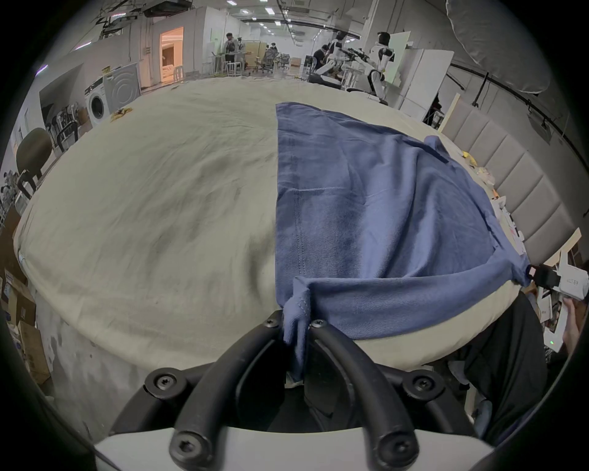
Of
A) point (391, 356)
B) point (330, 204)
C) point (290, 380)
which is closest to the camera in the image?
point (290, 380)

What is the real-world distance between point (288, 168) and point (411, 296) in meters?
0.179

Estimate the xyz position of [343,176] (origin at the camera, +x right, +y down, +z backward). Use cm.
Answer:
(5.8, -7.1, -19.5)

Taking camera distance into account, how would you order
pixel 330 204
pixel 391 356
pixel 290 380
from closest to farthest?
pixel 290 380, pixel 391 356, pixel 330 204

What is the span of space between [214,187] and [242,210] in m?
0.043

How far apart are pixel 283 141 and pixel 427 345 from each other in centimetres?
29.3

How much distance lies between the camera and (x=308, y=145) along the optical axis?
0.717 ft

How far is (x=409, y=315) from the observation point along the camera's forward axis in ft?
0.384

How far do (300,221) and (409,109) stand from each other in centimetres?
365.2

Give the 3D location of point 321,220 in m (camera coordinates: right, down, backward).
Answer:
(0.024, -0.015, -0.155)

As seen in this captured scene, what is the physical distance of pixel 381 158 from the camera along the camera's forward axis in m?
0.239

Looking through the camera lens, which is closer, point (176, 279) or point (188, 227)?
point (176, 279)

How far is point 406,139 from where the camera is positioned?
1.055 feet

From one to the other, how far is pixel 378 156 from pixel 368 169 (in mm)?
54

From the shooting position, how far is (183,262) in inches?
4.53

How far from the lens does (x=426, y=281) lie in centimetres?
12.8

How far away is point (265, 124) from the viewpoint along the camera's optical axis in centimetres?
25.3

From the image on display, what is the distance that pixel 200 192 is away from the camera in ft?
0.503

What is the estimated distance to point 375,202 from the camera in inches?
7.18

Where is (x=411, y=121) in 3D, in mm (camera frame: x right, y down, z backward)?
(626, -618, -668)

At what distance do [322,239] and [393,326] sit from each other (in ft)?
0.309

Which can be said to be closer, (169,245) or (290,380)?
(290,380)

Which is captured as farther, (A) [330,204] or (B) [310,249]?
(A) [330,204]
